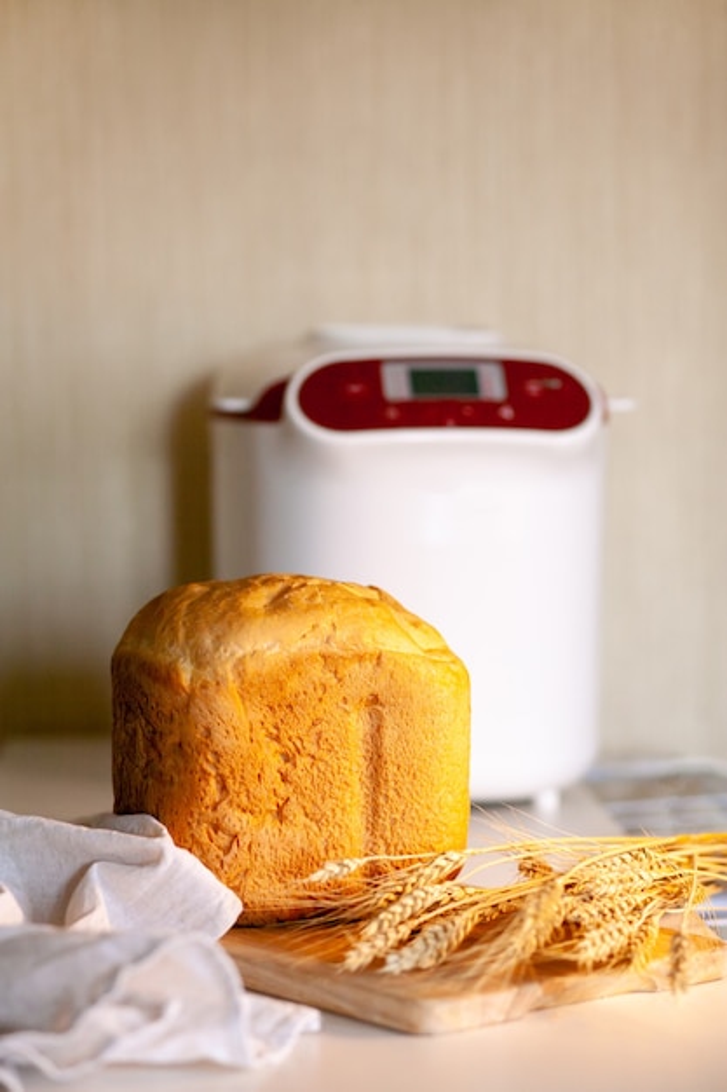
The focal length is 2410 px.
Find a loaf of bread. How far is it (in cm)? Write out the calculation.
Pixel: (290, 728)
Edge pixels: (115, 693), (468, 763)
Size in the image = √((468 − 115)² + (763 − 693)²) = 360 px
True size ≈ 17.4 cm
Distance = focal length × true size ÷ size in the image = 2410 × 17.4 ÷ 360 = 116.5 cm
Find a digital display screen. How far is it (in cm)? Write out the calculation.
Pixel: (443, 379)
Edge pixels: (382, 379), (506, 382)
Size in the image = √((506 − 382)² + (382 − 379)²) = 124 px
True size ≈ 7.3 cm
Distance = focal length × true size ÷ size in the image = 2410 × 7.3 ÷ 124 = 141.9 cm
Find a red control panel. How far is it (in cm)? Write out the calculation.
Pixel: (434, 396)
Edge pixels: (236, 414), (588, 393)
Size in the image = √((588 − 236)² + (414 − 393)²) = 353 px
True size ≈ 20.8 cm
Distance = focal length × true size ÷ size in the image = 2410 × 20.8 ÷ 353 = 142.0 cm
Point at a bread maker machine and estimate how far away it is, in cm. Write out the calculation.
Pixel: (438, 517)
Edge pixels: (295, 346), (595, 754)
Size in the image = √((595 − 295)² + (754 − 346)²) = 506 px
True size ≈ 30.1 cm
Distance = focal length × true size ÷ size in the image = 2410 × 30.1 ÷ 506 = 143.4 cm
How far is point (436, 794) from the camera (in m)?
1.18
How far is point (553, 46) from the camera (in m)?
1.71
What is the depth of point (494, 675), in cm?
143.3
